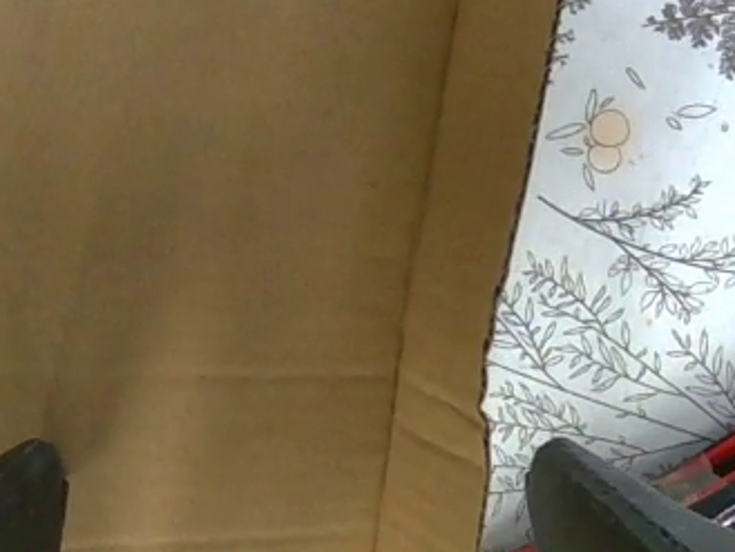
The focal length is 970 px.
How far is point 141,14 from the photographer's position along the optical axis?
0.132 m

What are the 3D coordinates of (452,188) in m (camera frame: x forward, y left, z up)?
(0.149, -0.013, 0.013)

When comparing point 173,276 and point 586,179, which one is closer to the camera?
point 173,276

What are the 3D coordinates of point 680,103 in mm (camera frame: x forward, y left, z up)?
(261, -81, 44)

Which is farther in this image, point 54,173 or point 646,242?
point 646,242

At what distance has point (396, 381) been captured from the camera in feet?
0.519

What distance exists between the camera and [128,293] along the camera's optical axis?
0.139 meters

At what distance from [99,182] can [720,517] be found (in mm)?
182

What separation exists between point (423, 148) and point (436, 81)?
0.010 metres

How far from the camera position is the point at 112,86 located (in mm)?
132

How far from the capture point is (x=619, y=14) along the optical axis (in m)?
0.259

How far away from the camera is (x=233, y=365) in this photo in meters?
0.148

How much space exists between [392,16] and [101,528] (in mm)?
89

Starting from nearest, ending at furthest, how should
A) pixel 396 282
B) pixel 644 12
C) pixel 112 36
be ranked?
pixel 112 36, pixel 396 282, pixel 644 12

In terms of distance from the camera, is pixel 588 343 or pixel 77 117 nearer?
pixel 77 117

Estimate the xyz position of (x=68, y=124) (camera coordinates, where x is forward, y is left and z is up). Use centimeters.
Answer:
(13.1, 4.1, 2.1)

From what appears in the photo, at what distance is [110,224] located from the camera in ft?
0.448

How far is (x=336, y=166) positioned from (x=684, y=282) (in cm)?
15.2

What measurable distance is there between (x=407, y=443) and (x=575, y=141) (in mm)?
134

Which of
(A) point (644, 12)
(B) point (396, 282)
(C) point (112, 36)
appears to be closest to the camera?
(C) point (112, 36)

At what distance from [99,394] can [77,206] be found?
2.8 centimetres

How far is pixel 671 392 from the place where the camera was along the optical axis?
0.273 metres

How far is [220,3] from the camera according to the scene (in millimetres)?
136
